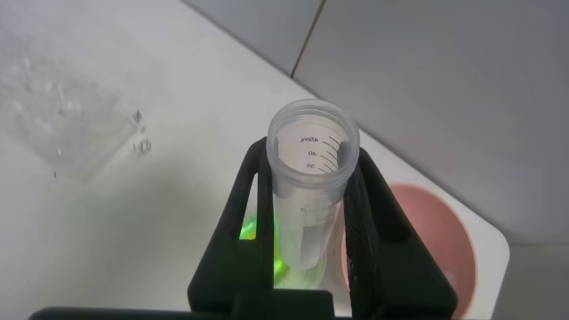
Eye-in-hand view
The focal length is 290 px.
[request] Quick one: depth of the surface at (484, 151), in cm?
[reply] Approximately 30.9 centimeters.
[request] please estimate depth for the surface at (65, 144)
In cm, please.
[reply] Approximately 31.4 centimeters.
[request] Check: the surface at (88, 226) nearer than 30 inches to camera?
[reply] yes
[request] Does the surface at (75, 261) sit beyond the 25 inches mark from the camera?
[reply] no
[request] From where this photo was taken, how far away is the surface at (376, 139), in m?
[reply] It's roughly 0.397 meters from the lens.
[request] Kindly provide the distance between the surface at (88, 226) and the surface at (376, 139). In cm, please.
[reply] Straight line: 35.9 centimeters.
